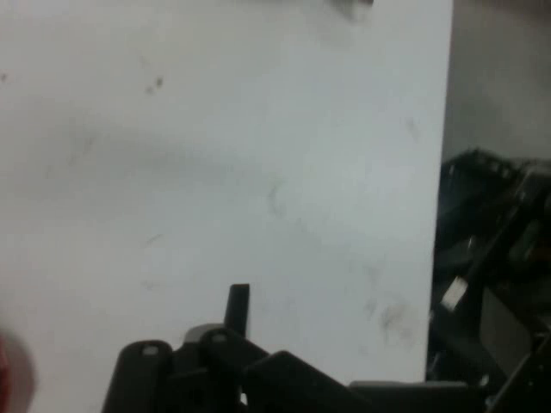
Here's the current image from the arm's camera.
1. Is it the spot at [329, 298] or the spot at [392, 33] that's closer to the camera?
spot at [329, 298]
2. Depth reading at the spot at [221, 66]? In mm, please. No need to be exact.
497
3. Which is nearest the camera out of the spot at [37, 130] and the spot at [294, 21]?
spot at [37, 130]
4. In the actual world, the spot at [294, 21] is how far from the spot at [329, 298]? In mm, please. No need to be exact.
277
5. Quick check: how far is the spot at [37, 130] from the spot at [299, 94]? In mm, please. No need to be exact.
237
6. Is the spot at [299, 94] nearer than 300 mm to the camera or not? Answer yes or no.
No
